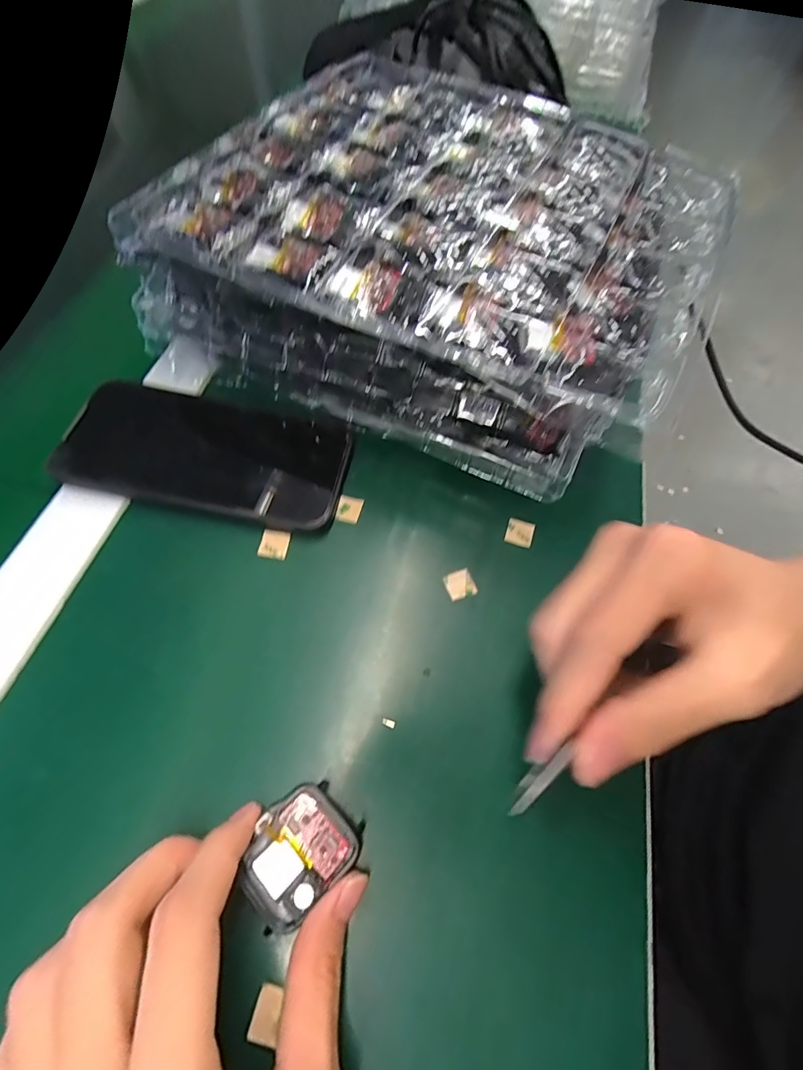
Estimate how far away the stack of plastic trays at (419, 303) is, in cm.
31.4
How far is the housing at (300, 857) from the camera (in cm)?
18.9
